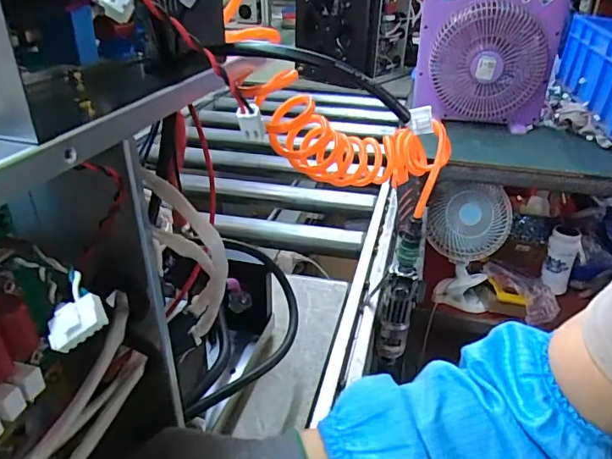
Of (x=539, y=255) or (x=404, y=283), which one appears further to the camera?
(x=539, y=255)

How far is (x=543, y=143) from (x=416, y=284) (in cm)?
69.8

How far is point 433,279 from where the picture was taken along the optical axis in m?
1.240

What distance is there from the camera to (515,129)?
1148 mm

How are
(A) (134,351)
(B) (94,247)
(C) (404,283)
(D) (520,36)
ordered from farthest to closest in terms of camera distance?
(D) (520,36) > (C) (404,283) > (A) (134,351) > (B) (94,247)

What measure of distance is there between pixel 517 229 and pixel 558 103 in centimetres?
37.8

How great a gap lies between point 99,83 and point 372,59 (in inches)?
58.20

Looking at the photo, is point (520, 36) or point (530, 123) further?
point (530, 123)

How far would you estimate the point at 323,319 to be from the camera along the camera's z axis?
1.980 ft

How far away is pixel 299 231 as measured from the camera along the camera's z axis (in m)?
0.832

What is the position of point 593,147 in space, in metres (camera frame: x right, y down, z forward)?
(0.658, -0.187, 1.062)

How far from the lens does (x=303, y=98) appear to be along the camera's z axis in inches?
18.19

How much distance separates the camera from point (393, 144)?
57.9cm

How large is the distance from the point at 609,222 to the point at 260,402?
4.531ft

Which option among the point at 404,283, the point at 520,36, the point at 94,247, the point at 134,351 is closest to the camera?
the point at 94,247

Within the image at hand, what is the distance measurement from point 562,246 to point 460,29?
595 mm

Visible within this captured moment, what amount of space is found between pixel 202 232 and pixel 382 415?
16.9 centimetres

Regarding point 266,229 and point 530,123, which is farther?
point 530,123

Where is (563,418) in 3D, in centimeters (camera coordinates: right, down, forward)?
(16.8, 12.4, 30.5)

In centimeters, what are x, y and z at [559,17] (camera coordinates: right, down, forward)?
(56.0, -46.8, 102.9)

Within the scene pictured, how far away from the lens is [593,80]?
46.49 inches

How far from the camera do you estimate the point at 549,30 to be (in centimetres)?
103.8

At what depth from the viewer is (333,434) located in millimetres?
325
